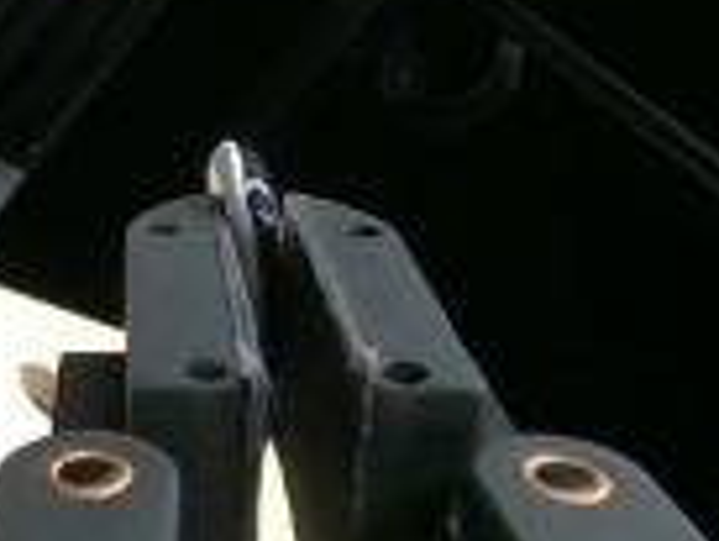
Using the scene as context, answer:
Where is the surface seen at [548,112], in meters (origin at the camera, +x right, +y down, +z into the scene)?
(0.251, -0.218, 1.634)

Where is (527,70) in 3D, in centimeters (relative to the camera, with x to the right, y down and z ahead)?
(22.8, -28.3, 166.5)

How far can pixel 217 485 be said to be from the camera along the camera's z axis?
8.0 cm

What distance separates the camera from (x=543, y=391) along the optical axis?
5.000 ft

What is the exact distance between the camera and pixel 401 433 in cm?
7.8

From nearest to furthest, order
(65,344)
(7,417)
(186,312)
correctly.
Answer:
(186,312) → (7,417) → (65,344)

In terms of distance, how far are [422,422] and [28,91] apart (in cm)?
269.6

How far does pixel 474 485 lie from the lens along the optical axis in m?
0.074

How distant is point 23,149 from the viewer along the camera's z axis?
8.916ft

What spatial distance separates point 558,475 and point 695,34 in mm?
1573

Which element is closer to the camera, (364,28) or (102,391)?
(102,391)

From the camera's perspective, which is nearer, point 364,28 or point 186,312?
point 186,312

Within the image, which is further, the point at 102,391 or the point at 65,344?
the point at 65,344

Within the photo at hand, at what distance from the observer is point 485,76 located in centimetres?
170.0

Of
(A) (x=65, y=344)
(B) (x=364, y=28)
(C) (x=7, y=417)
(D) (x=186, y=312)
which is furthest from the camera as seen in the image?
(B) (x=364, y=28)

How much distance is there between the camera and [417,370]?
0.267ft

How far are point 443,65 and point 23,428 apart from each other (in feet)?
4.390

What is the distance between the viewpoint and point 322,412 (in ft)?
0.293

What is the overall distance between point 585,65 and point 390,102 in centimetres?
31.6

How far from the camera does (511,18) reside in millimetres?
1648

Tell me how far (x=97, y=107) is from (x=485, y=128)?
0.557m

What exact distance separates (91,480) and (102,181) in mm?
1663

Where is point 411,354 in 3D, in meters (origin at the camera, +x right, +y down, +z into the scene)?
(0.003, 0.006, 0.082)
